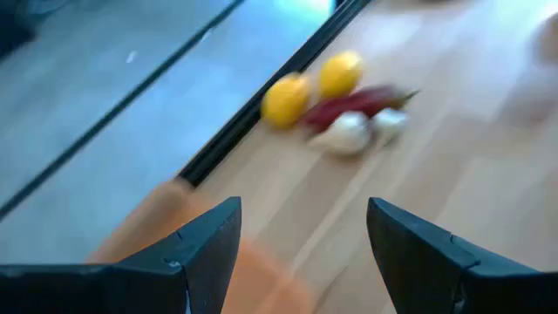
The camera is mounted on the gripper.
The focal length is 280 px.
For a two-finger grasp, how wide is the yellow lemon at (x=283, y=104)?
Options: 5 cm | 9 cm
5 cm
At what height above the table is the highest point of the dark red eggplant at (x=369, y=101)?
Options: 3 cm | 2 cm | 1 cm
3 cm
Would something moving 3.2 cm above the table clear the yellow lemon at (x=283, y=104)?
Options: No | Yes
No
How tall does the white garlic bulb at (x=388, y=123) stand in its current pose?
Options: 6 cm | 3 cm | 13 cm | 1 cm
3 cm
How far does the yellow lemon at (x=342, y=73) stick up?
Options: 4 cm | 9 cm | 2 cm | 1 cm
4 cm
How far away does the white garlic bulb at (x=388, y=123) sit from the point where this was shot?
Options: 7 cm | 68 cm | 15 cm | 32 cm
32 cm
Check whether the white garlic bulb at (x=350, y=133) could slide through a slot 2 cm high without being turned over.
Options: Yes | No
No
